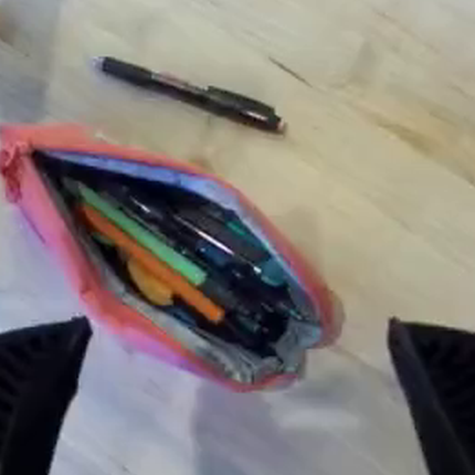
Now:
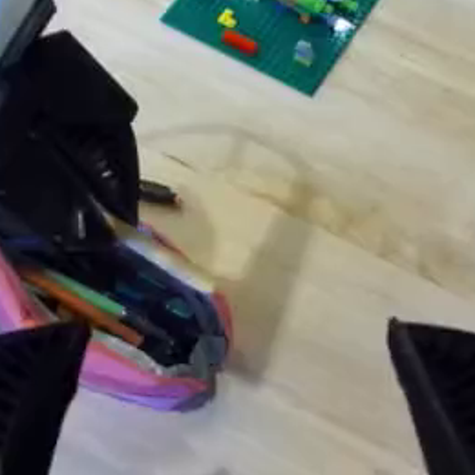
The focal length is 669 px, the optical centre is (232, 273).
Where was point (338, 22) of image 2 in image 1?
out of view
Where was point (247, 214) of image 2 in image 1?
[369, 151]
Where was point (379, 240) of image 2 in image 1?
out of view
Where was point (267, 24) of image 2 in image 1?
out of view
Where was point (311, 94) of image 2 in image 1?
out of view
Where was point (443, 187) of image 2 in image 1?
out of view
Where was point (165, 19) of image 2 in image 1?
out of view
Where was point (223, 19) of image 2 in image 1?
out of view
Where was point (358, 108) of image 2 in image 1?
out of view
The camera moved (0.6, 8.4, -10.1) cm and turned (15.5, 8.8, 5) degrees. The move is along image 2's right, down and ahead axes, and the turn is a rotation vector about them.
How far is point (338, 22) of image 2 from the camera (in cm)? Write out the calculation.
Same point in image 1: out of view, so can't triangulate
Depth ≈ 61.4 cm
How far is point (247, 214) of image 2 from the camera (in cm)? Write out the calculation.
Same point in image 1: (369, 151)
Lens distortion: small
Corrected for the turn = (369, 151) rotated by (-15.5, -8.8, -5) degrees = (260, 327)
Parallax in y = 327 - 214 = 113 px
Pixels from centre = 327 - 273 = 54 px
Depth = (focal length × move down - pixels from centre × move ahead) / parallax = (669 × 8.4 - 54 × (-10.1)) / 113 = (5619.6 - (-545.4)) / 113 = 6165 / 113 = 54.6 cm
